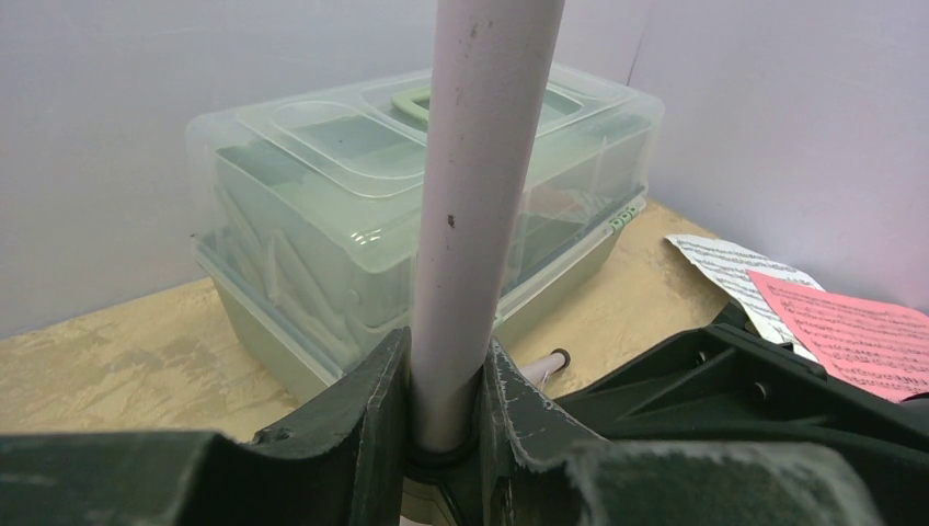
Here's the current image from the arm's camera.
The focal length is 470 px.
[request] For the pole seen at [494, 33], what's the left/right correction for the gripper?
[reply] 0.011m right
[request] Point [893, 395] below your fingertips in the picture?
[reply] yes
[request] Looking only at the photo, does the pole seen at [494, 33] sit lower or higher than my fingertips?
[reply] higher
